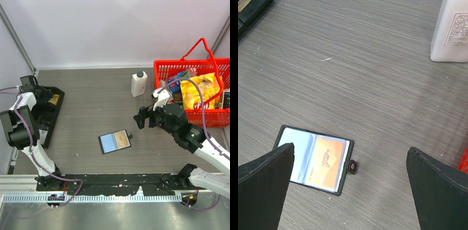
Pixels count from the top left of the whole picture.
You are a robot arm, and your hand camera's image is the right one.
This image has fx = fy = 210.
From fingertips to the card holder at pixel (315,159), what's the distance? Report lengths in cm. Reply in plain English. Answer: 24.6 cm from the fingertips.
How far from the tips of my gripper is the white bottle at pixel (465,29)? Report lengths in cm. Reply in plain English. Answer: That's about 29.4 cm.
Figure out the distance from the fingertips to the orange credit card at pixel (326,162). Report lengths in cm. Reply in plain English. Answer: It measures 23.6 cm.
